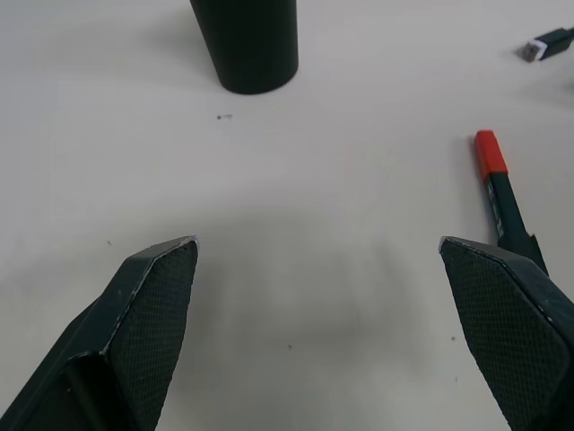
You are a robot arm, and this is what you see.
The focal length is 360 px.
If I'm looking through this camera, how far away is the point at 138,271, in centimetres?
7.1 cm.
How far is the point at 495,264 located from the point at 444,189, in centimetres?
11.1 cm.
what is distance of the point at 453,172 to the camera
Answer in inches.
7.3 in.
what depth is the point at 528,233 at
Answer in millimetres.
160 mm.
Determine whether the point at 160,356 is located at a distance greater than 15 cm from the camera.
No.
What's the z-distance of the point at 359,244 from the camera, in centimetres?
16.2 cm.
